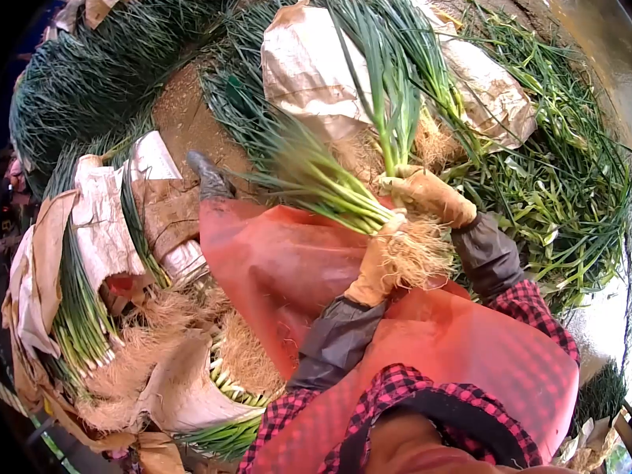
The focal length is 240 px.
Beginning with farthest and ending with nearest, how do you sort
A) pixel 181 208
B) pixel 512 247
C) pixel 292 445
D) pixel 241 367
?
pixel 181 208 > pixel 241 367 > pixel 512 247 > pixel 292 445

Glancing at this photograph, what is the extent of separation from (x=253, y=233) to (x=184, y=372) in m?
0.567

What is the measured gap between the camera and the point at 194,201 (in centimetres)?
75.0

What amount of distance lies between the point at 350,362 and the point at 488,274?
26.7 centimetres

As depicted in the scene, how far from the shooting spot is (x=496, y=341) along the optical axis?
7.17 inches

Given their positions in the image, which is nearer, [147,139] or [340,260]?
[340,260]

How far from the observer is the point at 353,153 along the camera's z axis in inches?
20.65

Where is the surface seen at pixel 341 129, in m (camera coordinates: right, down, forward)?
(0.054, -0.243, 0.507)

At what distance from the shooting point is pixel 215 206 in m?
0.571

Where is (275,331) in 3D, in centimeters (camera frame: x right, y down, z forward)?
(-8.2, 18.6, 44.7)

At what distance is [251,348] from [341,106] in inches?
24.90

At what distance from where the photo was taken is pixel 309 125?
1.659 feet

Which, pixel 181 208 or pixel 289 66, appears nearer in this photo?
pixel 289 66

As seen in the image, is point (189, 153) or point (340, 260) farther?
point (189, 153)

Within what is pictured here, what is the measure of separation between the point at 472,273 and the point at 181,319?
2.091ft

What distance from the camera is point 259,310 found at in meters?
0.418

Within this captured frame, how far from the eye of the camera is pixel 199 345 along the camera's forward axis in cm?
60.3

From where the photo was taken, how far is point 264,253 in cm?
38.4

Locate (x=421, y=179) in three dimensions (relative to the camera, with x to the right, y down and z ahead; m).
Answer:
(0.159, -0.089, 0.338)

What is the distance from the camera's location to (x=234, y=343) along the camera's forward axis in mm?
554

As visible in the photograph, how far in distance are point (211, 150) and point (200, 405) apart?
2.761 feet

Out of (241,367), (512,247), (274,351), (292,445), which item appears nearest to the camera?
(292,445)

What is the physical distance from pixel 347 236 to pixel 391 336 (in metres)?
0.247
